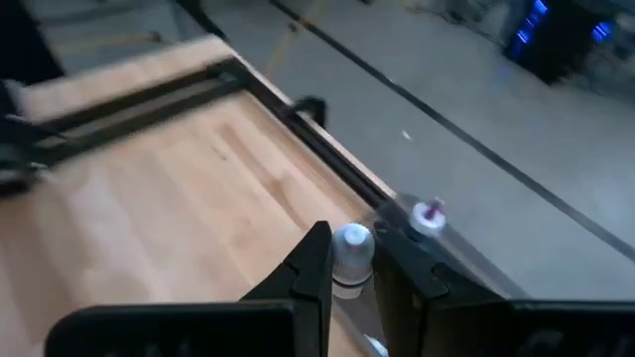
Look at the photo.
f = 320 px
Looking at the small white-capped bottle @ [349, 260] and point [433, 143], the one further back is point [433, 143].
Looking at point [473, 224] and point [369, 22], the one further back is point [369, 22].
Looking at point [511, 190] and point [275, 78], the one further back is point [275, 78].
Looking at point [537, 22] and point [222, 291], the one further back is point [537, 22].
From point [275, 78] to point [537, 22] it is 1.77 meters.
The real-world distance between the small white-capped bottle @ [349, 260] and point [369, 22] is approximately 2.72 meters.
